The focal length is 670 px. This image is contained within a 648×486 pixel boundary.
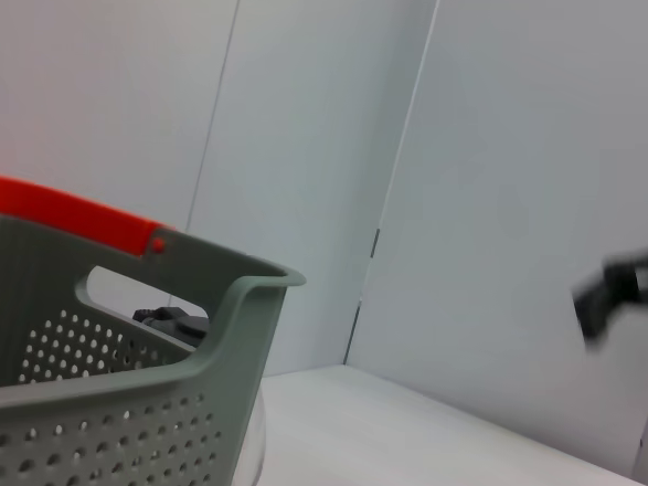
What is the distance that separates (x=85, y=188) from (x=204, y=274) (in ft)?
0.667

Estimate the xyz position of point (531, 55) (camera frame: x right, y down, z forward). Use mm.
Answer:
(272, -246, 897)

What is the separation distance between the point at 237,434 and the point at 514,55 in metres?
0.742

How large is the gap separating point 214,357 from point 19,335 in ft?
0.768

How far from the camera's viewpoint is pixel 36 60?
0.469 m

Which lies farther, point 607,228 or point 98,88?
point 607,228

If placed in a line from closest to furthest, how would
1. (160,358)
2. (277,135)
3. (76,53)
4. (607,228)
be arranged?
(160,358) → (76,53) → (277,135) → (607,228)

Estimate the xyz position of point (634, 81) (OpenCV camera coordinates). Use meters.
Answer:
(0.380, -0.199, 0.842)

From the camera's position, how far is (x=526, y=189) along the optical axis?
0.890 meters

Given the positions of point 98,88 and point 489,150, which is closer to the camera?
point 98,88

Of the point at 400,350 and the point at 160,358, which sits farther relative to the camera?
the point at 400,350

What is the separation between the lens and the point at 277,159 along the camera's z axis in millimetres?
734

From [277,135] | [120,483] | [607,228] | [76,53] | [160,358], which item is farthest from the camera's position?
[607,228]

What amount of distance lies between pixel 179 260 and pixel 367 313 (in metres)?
0.610

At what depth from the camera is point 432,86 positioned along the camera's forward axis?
0.954 meters

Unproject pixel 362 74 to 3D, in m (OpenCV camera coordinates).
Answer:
(0.048, -0.210, 0.840)

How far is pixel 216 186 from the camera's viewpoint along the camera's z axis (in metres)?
0.660

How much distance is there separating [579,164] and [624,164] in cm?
5.1

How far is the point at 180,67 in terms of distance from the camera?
583 millimetres

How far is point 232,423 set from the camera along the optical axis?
308mm

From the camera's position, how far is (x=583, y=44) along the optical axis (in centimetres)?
87.0

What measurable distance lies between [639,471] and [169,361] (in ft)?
2.190

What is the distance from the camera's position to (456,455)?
72.2 centimetres
